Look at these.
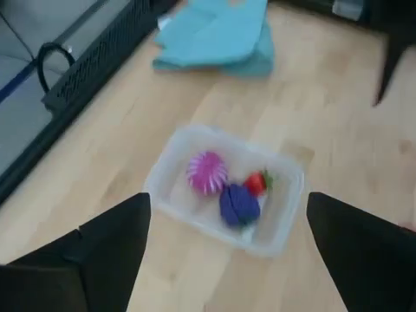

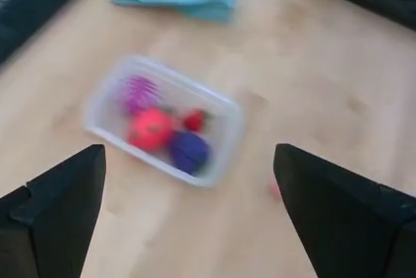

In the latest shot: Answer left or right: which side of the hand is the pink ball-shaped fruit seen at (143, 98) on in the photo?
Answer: left
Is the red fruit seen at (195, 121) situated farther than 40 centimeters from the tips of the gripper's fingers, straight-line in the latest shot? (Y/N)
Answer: N
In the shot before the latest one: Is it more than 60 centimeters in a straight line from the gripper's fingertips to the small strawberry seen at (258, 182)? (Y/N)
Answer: N
